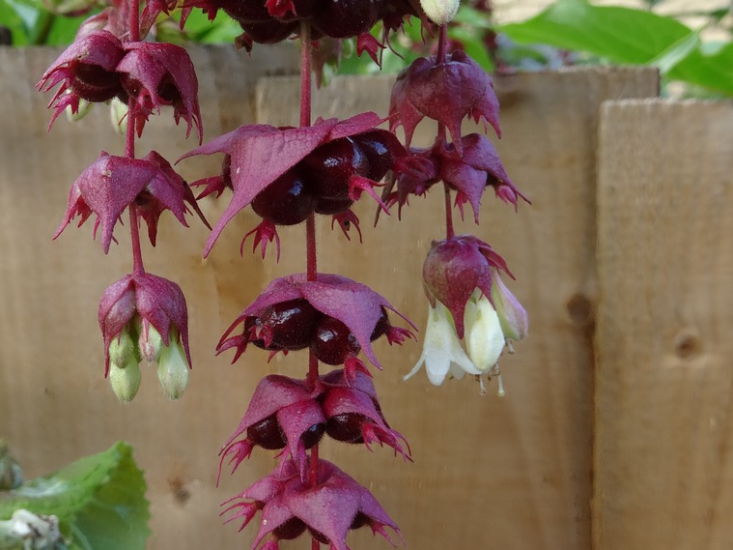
(1) how far between the white flower bud seen at [483, 333] and the white tubular flower seen at [443, 349]
(Unit: mm) A rough figure will do. Write numbers in words.
Solution: ten millimetres
(2) the white flower bud seen at [483, 333] how wide
(Unit: mm) A rough figure will do. Write numbers in words.
Solution: six millimetres
